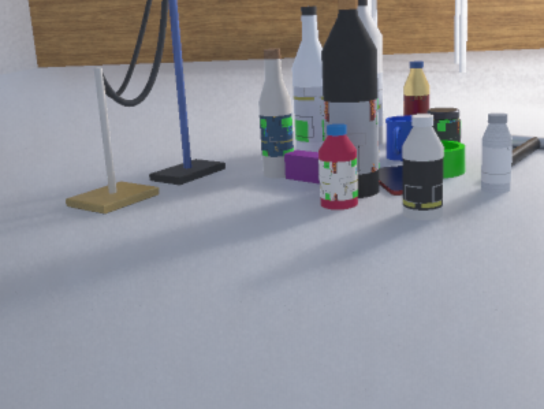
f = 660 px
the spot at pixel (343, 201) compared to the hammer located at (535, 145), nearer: the spot at pixel (343, 201)
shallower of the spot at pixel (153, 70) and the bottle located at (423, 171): the bottle located at (423, 171)
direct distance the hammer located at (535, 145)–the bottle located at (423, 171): 0.465 meters
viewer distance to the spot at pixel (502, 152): 1.024 meters
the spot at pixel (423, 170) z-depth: 0.919 meters
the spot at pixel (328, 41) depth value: 1.017 meters
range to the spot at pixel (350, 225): 0.941 meters
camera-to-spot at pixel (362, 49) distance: 0.997 meters
